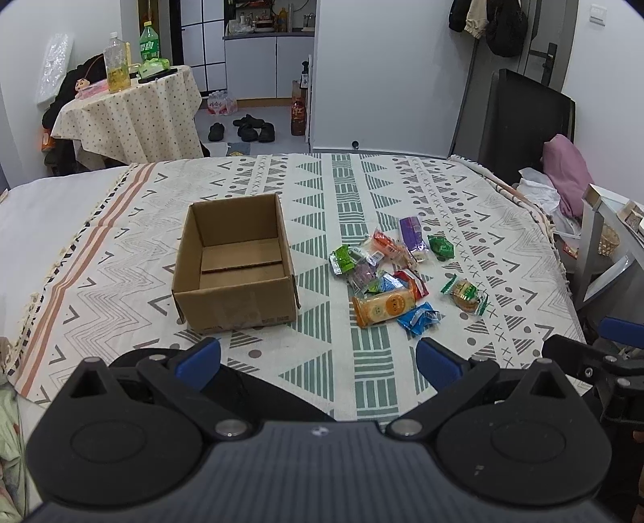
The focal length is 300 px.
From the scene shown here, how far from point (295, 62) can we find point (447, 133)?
5.183 ft

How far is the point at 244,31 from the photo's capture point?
2.063m

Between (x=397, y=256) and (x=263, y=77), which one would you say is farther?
(x=263, y=77)

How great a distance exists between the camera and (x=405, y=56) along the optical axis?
131.8 cm

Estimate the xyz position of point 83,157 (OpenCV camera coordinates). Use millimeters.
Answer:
(-1104, -517, 1007)

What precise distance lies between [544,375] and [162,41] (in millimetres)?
3772

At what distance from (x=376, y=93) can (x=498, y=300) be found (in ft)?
4.897

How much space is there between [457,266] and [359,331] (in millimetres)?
246

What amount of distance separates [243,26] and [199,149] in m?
2.097

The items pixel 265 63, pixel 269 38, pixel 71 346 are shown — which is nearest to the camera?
pixel 71 346

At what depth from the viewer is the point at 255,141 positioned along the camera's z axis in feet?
6.388

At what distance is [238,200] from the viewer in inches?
18.73

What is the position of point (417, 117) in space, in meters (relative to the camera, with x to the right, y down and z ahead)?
(0.606, -0.922, 1.601)

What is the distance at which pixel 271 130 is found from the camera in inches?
76.59

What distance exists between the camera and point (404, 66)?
1.365 m

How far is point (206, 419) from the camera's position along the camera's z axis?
6.1 cm

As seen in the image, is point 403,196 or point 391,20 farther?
point 391,20

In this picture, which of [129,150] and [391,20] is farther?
[391,20]

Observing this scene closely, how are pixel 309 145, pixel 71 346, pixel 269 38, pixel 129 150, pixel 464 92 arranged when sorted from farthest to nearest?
pixel 269 38
pixel 309 145
pixel 464 92
pixel 129 150
pixel 71 346

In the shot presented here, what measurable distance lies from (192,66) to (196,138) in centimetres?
251.0

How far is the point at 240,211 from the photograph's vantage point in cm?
48.9

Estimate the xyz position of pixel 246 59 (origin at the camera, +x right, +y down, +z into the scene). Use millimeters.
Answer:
(-674, -1928, 2215)

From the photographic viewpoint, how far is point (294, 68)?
231.2cm
